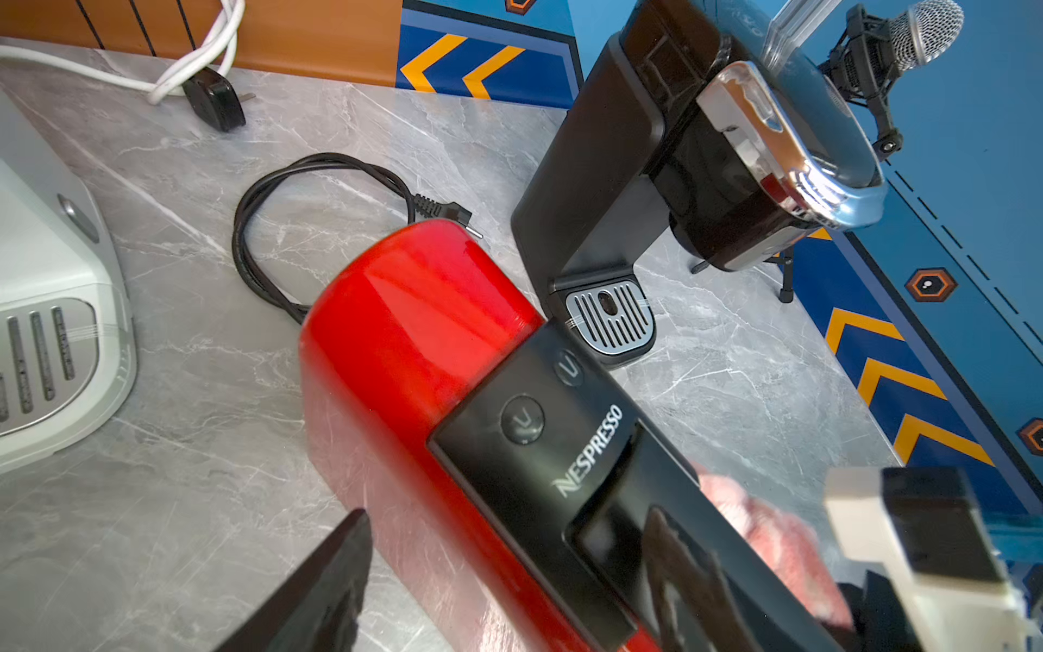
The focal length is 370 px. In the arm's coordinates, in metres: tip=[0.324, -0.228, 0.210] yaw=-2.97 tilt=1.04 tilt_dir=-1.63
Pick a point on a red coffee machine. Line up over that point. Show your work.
Red coffee machine: at (552, 537)
Spot straight below the gripper: (509, 527)
Error right in the image ≈ 0.012 m
Error up in the image ≈ -0.002 m
Image right, in the arm's axes = (cos(yaw), sin(yaw)) = (cos(-2.97), sin(-2.97)) = (-0.985, -0.171)
Image up, in the arm's axes = (-sin(yaw), cos(yaw)) = (0.171, -0.985)
Move = error right × image right + error up × image up = 0.012 × (-0.985, -0.171) + (-0.002) × (0.171, -0.985) = (-0.012, 0.000) m
New position = tip + move = (0.324, -0.228) + (-0.012, 0.000) = (0.312, -0.228) m
Distance to move = √((-0.012)² + 0.000²) = 0.012 m
Lined up to begin with (within 0.02 m)? 0.012 < 0.02, so yes
